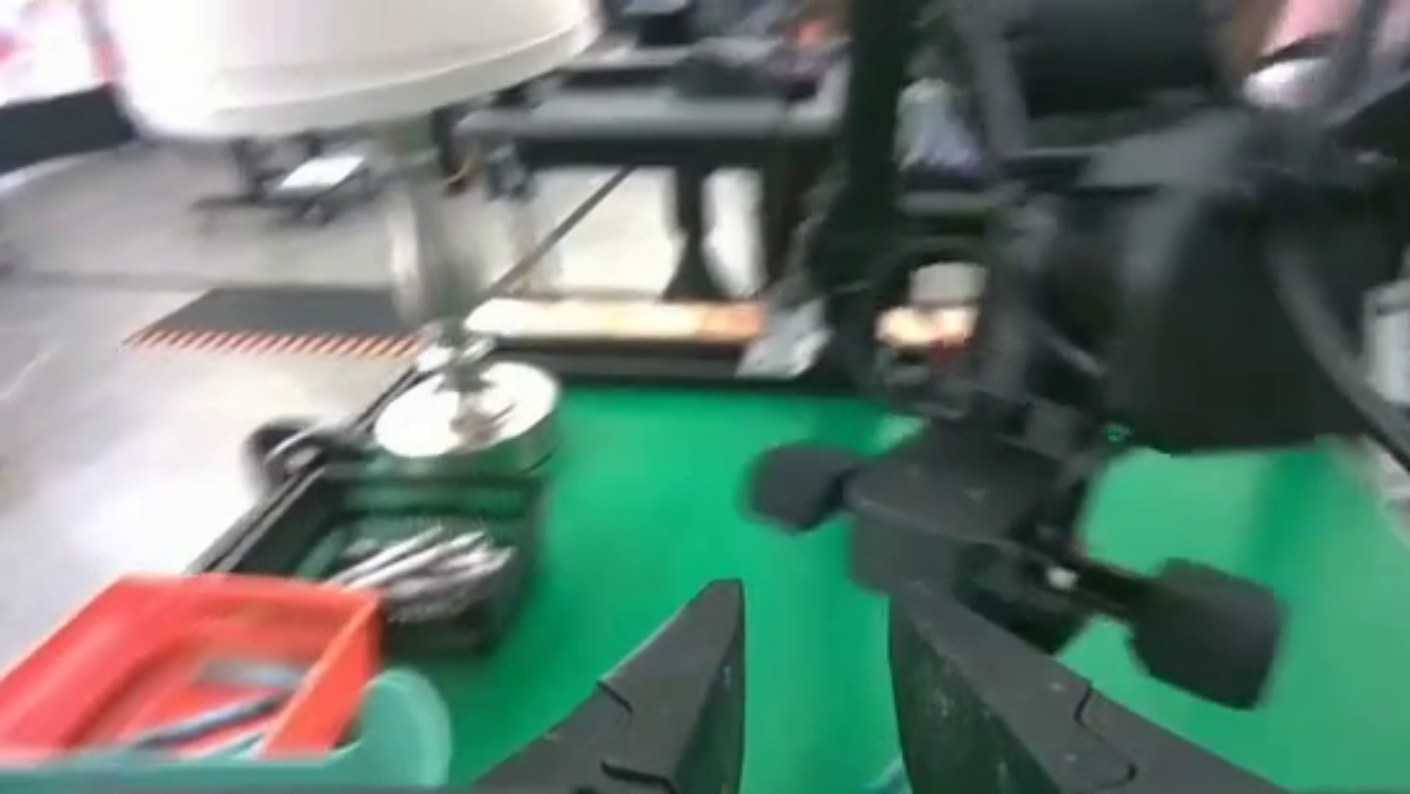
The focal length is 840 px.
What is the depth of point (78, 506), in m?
2.089
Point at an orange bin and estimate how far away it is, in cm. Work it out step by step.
Pixel: (109, 681)
Edges: (148, 579), (151, 731)
Size in pixels = √((151 - 148)² + (731 - 579)²) = 152 px
Physical size ≈ 7.8 cm
Distance = focal length × physical size / size in pixels = 840 × 7.8 / 152 = 43.1 cm
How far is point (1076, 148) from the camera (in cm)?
23.2
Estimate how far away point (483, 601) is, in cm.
43.7
